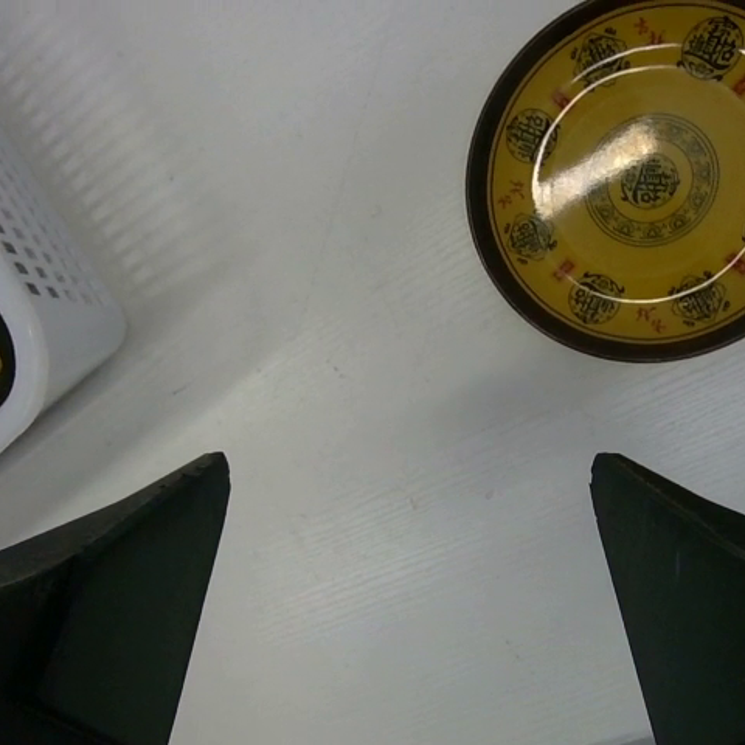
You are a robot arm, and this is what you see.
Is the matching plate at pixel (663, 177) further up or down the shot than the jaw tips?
up
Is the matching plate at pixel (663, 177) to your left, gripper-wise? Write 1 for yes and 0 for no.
0
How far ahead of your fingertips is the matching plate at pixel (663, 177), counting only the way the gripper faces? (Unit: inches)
6.0
